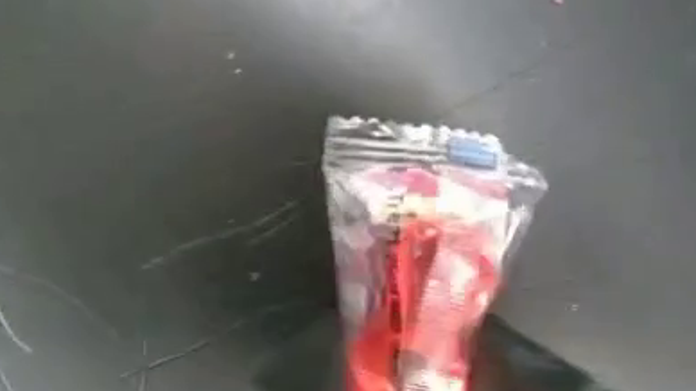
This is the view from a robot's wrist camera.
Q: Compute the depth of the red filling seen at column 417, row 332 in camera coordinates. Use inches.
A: 3.6 inches
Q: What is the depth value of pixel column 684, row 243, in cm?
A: 11.0 centimeters
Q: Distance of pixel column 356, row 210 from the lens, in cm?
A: 9.1 centimeters
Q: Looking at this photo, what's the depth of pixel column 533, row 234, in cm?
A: 10.7 centimeters
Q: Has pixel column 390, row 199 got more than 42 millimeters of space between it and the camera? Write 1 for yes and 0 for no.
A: 1
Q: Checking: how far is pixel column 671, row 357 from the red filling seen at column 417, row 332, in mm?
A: 59 millimeters
